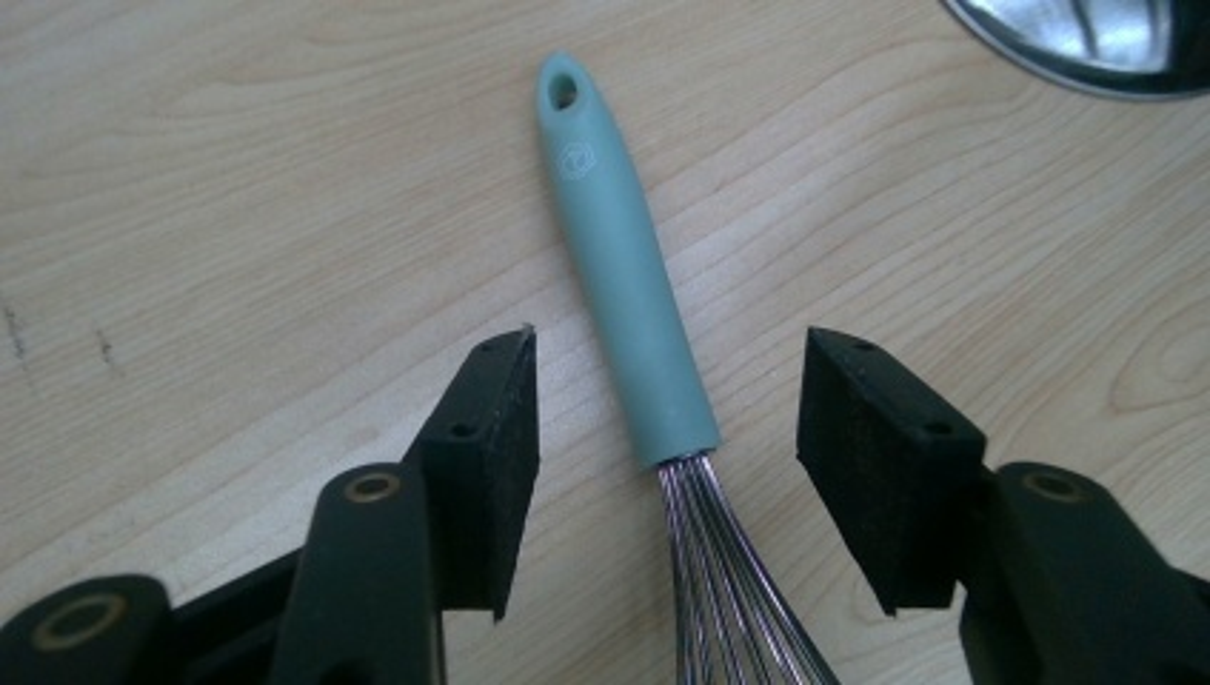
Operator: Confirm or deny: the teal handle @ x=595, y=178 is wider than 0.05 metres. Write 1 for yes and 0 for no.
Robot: 0
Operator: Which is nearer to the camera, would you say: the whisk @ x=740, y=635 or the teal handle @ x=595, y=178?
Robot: whisk
